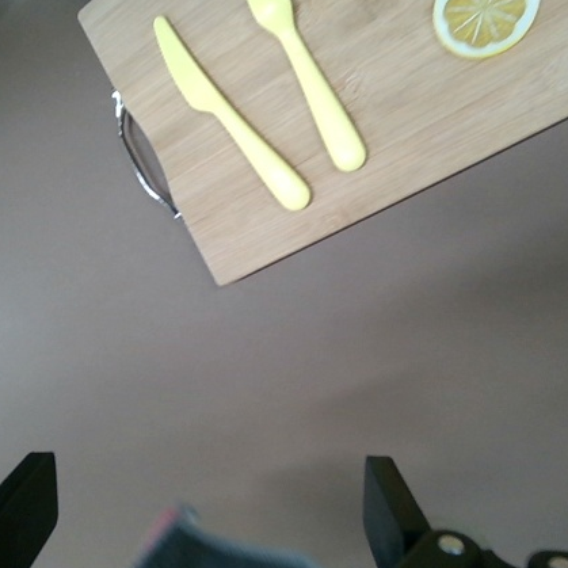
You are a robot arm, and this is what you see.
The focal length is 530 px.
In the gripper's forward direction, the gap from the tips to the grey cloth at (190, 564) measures 92 mm.
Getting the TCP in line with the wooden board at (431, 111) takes 130 mm to the right and 145 mm up.
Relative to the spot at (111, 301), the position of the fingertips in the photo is lower.
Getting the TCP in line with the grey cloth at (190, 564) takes 19 mm to the left and 99 mm down.
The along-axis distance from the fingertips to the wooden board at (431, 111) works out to 191 mm.
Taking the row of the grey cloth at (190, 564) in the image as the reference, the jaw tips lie above it.
